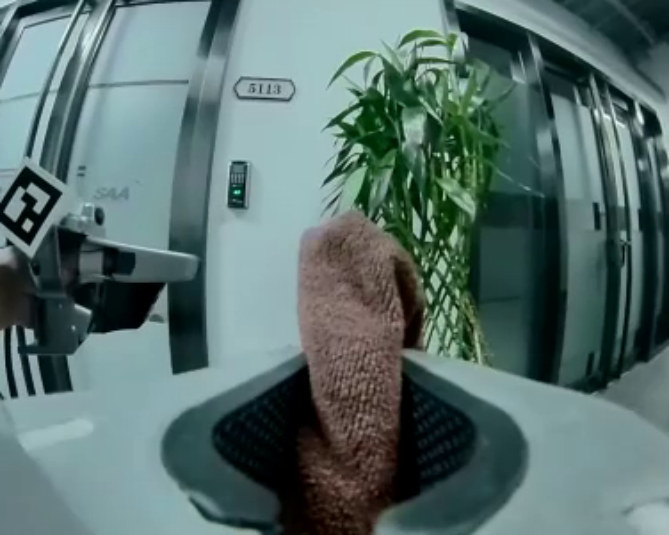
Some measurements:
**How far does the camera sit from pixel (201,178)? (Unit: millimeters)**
Estimated at 991 millimeters.

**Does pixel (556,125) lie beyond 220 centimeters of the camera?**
No.

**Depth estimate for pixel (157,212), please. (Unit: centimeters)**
102.8 centimeters from the camera.

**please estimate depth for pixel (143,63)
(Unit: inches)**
It's 36.6 inches away.

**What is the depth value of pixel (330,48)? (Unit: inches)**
The camera is 39.3 inches from pixel (330,48).

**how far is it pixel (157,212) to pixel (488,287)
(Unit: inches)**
The distance is about 63.8 inches.

